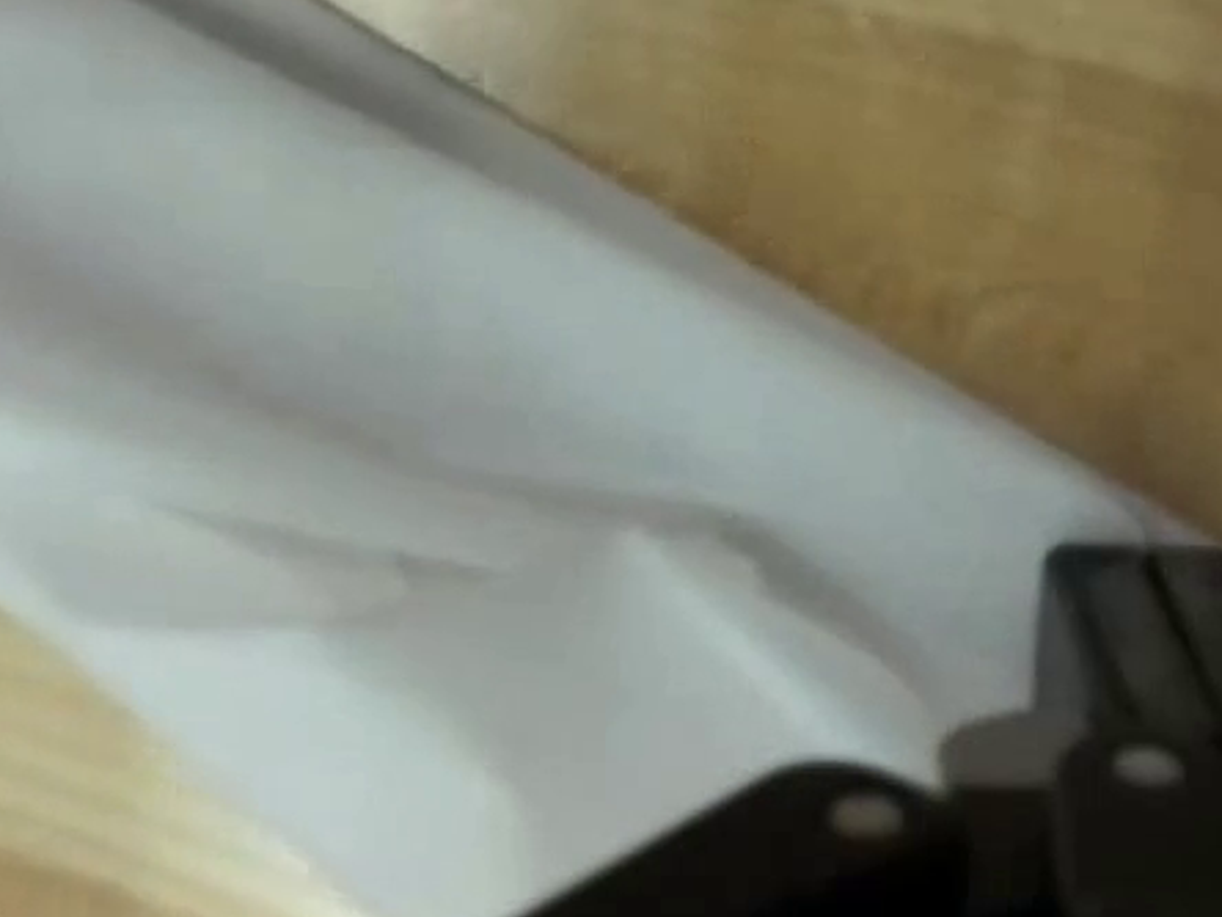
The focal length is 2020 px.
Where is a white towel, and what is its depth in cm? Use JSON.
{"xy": [518, 538], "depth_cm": 18.7}
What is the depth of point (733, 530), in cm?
18.3
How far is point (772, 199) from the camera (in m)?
0.177
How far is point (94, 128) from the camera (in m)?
0.183
